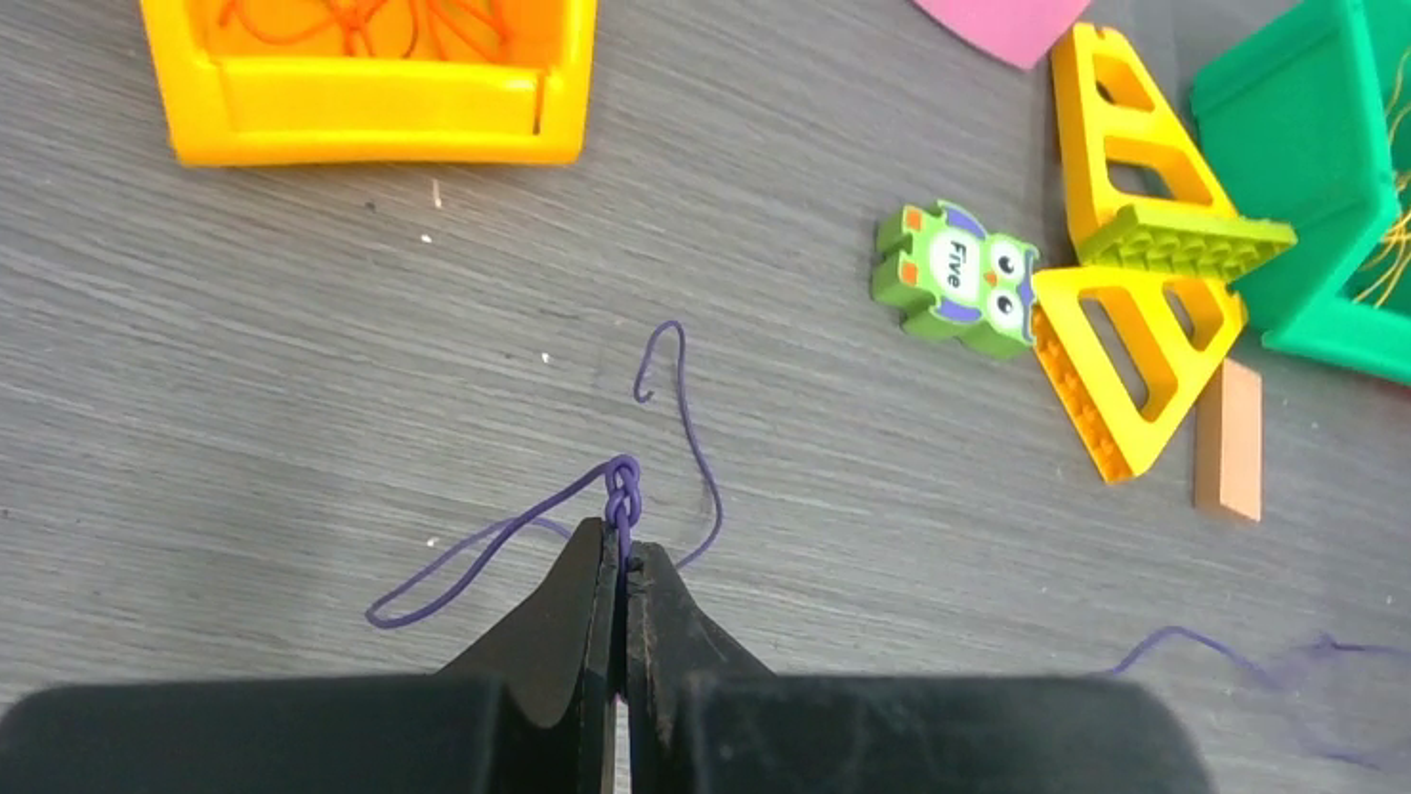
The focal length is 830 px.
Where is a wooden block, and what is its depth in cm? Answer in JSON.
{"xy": [1232, 396], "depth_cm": 38.1}
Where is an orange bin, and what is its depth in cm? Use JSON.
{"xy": [304, 81], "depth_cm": 22.8}
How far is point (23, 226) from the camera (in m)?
0.235
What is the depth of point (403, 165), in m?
0.279
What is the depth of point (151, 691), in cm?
3.4
